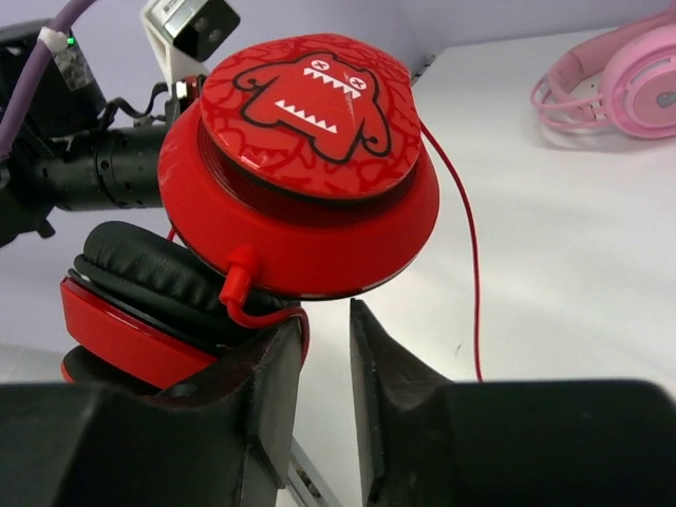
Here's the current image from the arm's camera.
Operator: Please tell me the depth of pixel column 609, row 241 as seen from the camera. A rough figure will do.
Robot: about 39 centimeters
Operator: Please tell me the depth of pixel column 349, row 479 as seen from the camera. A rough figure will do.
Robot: about 40 centimeters
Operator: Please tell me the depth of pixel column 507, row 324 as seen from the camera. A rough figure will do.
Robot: about 41 centimeters
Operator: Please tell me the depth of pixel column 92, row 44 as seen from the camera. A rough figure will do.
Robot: about 59 centimeters
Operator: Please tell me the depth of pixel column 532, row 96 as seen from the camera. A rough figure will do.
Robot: about 52 centimeters
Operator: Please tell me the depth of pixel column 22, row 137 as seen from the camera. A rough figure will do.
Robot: about 26 centimeters
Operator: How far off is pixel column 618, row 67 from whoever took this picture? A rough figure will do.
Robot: about 40 centimeters
